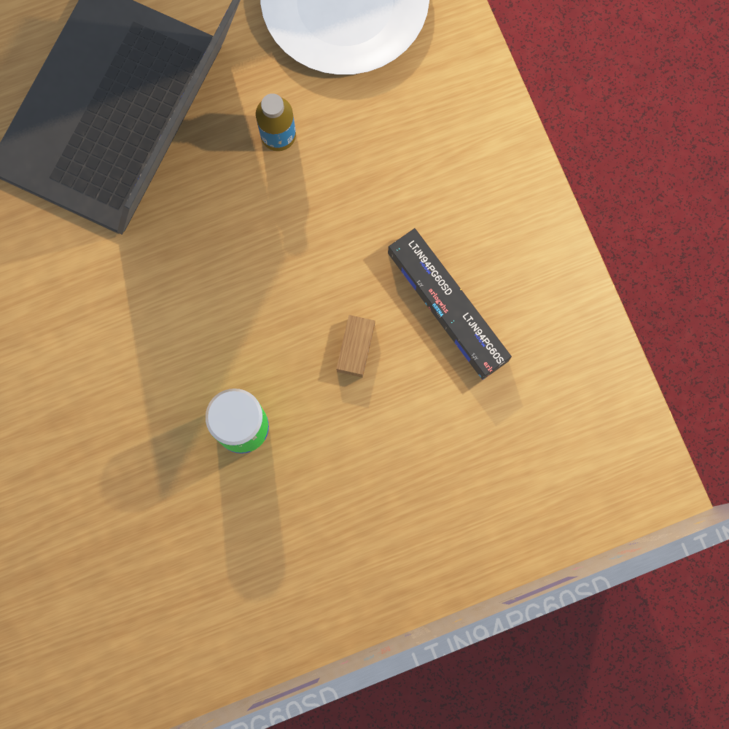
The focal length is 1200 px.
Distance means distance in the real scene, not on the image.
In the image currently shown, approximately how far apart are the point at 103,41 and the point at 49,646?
2.829 feet

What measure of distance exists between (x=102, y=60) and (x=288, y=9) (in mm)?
281

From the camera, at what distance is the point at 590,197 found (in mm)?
2460

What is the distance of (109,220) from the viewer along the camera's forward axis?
170.1 centimetres

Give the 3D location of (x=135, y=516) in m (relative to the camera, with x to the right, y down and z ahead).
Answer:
(-0.312, 0.208, 1.639)

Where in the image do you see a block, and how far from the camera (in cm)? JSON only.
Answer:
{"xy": [356, 345], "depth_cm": 165.4}

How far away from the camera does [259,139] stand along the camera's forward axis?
173.5 cm

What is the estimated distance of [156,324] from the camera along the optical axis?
168.7 centimetres

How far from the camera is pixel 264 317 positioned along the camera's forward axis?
168.8cm

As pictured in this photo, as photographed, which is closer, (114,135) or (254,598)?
(254,598)

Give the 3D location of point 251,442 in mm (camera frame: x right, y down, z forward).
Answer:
(-148, 102, 1576)

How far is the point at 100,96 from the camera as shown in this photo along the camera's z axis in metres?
1.733

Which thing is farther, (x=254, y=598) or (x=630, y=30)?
(x=630, y=30)

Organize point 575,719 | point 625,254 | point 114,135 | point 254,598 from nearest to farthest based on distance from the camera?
point 254,598
point 114,135
point 575,719
point 625,254

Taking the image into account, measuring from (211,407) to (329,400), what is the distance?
0.617 feet

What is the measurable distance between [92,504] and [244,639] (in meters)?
0.279

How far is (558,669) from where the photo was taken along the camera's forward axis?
229.3 centimetres

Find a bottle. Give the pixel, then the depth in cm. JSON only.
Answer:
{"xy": [275, 122], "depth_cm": 164.4}

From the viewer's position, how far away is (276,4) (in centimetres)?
175.6
